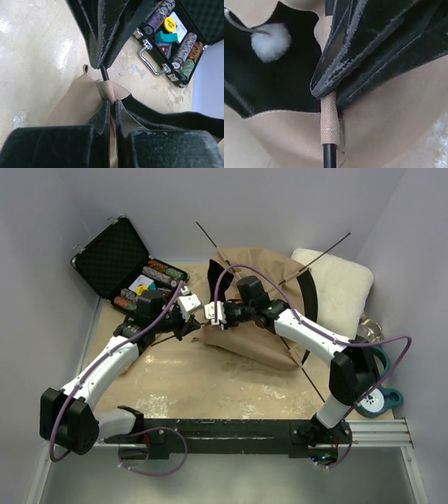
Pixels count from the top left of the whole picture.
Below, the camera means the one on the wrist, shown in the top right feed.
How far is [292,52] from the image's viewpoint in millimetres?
300

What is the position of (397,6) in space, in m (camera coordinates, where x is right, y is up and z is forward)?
(0.018, 0.022, 0.096)

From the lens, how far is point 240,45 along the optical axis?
0.299 meters

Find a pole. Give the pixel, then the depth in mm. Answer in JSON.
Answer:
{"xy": [327, 160], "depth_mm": 137}

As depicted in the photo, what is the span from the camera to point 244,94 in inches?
11.12

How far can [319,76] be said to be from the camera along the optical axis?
14.0 cm

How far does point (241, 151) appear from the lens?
0.339 metres

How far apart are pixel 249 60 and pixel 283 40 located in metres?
0.036

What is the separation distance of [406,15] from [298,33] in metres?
0.203

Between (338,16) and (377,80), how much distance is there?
0.032m

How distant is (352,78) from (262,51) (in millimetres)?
175

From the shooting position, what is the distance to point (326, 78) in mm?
135

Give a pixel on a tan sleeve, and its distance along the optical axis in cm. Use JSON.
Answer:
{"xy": [330, 120], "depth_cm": 13.9}

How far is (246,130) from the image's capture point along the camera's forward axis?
13.67 inches

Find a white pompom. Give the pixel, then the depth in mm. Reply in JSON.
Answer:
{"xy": [270, 41], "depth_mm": 293}

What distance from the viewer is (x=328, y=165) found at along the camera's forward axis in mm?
137

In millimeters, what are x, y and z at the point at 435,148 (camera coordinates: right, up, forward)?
(104, -67, 325)
